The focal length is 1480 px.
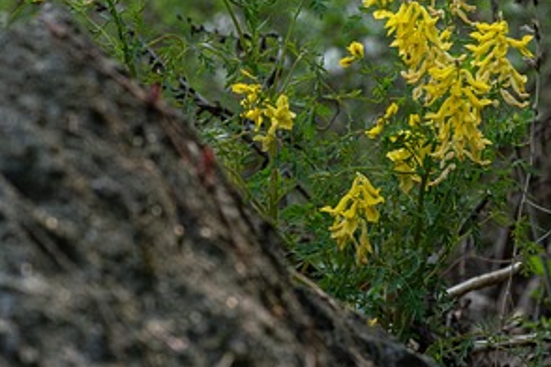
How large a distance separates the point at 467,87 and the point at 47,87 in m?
0.83

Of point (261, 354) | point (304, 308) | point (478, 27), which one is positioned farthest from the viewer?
point (478, 27)

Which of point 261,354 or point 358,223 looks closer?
point 261,354

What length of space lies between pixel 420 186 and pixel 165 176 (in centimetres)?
70

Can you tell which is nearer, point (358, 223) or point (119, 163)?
point (119, 163)

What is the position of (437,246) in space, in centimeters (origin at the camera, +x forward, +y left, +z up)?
(252, -27, -11)

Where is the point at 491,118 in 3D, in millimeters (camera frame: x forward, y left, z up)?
(2410, -352, 105)

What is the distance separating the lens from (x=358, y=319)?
7.24 feet

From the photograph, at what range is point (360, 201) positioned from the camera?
7.80 feet

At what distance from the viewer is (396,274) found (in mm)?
2398

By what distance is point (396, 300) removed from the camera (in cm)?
243

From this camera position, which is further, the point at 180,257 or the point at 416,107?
the point at 416,107

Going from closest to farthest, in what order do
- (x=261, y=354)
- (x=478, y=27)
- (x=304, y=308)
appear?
1. (x=261, y=354)
2. (x=304, y=308)
3. (x=478, y=27)

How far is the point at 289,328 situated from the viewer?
1834 millimetres

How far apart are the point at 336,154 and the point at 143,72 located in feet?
1.23

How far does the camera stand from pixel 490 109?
2.45m

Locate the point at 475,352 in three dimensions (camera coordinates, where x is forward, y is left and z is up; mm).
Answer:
(3050, -409, -347)

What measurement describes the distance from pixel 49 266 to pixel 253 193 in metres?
1.00

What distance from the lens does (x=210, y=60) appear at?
2.46 m

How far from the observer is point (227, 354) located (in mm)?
1633

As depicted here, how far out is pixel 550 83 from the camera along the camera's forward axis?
6.36 metres

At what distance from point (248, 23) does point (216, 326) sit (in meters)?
0.92

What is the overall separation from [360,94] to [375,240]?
26cm
